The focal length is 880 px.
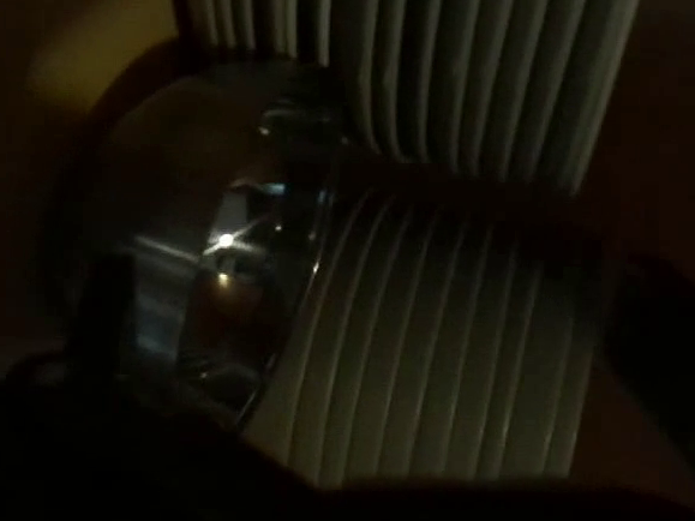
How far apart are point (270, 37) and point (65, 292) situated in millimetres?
96

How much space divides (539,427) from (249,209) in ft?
0.470

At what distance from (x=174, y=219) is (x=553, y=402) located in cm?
18.4

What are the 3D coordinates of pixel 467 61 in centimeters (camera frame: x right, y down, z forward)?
(3.3, -5.6, 25.1)

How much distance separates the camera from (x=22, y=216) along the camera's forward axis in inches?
8.69

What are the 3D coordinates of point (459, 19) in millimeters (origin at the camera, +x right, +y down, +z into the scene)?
(30, -65, 242)

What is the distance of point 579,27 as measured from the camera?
0.231 m

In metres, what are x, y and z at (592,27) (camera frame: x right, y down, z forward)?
(0.060, -0.059, 0.229)

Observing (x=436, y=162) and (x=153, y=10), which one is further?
(x=436, y=162)

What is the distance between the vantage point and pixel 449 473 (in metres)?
0.342

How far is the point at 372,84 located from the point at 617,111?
264 mm

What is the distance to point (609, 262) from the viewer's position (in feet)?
1.250

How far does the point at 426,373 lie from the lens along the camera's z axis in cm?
34.3

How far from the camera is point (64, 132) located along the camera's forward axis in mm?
235

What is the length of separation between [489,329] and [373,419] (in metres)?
0.055

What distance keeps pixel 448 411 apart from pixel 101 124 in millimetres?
169

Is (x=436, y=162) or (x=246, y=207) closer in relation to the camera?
(x=246, y=207)

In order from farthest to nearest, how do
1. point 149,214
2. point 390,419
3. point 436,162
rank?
point 390,419, point 436,162, point 149,214

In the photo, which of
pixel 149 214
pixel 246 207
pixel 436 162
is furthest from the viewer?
pixel 436 162

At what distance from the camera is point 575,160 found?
0.873ft

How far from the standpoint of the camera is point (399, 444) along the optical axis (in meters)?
0.342

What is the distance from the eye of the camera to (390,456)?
0.343 metres

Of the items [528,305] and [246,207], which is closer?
[246,207]
